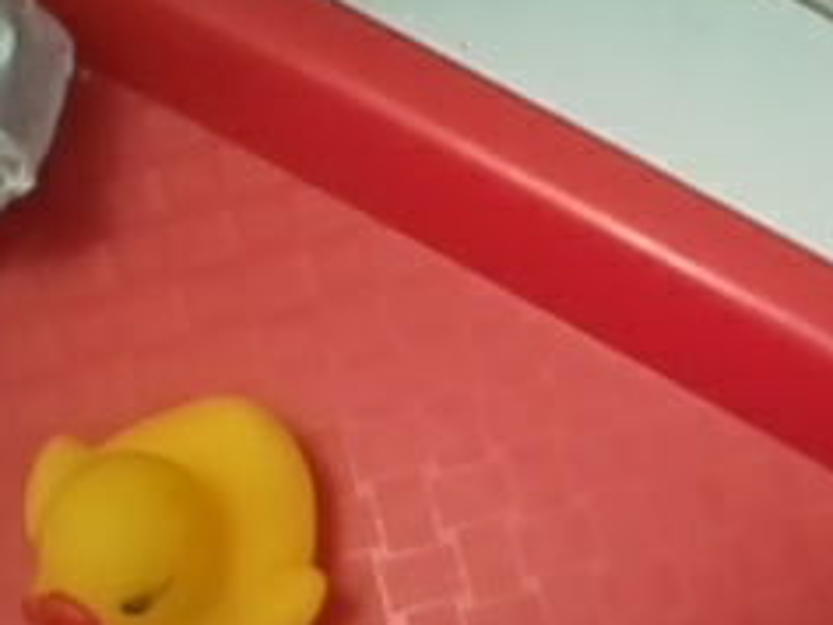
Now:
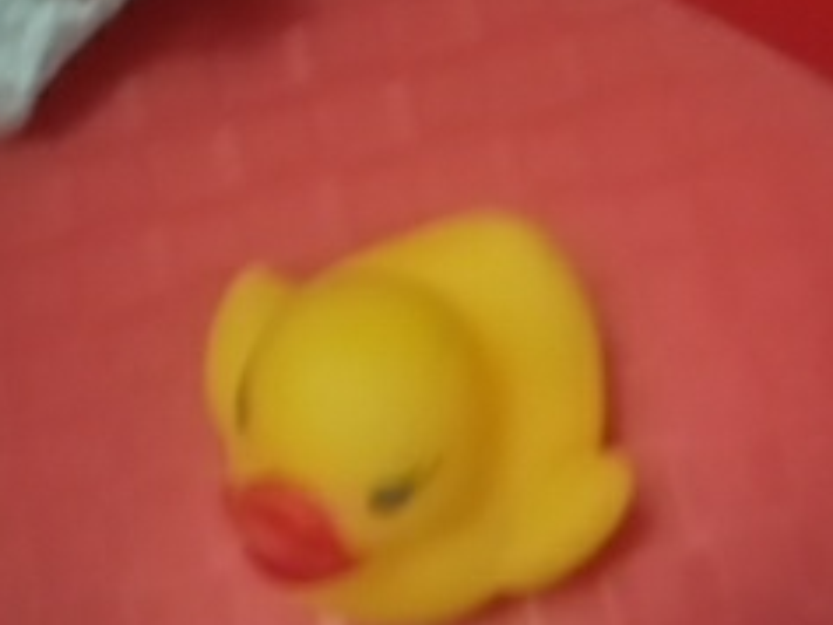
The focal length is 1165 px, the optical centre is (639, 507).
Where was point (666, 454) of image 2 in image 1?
[371, 560]
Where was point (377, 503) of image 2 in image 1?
[127, 611]
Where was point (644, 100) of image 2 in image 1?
[360, 297]
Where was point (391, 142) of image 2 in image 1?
[172, 330]
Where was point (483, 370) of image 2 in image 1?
[208, 513]
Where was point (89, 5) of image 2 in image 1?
out of view
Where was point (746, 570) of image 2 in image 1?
out of view
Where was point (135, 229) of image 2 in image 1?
out of view
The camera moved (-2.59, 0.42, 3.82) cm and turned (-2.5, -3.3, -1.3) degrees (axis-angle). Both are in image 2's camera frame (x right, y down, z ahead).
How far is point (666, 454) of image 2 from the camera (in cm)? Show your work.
Same point in image 1: (371, 560)
Lens distortion: small
With the camera's turn undone = (371, 560) rotated by (2.5, 3.3, 1.3) degrees = (440, 504)
Parallax in x = 440 - 666 = -226 px
Pixels from centre = 440 - 639 = -199 px
Depth = (focal length × move right - pixels from centre × move ahead) / parallax = (1165 × (-2.59) - (-199) × 3.82) / (-226) = (-3017.35 - (-760.18)) / (-226) = -2257.17 / (-226) = 10.0 cm
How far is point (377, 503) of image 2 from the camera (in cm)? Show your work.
Same point in image 1: (127, 611)
Lens distortion: small
With the camera's turn undone = (127, 611) rotated by (2.5, 3.3, 1.3) degrees = (205, 548)
Parallax in x = 205 - 377 = -172 px
Pixels from centre = 205 - 639 = -434 px
Depth = (focal length × move right - pixels from centre × move ahead) / parallax = (1165 × (-2.59) - (-434) × 3.82) / (-172) = (-3017.35 - (-1657.88)) / (-172) = -1359.47 / (-172) = 7.9 cm
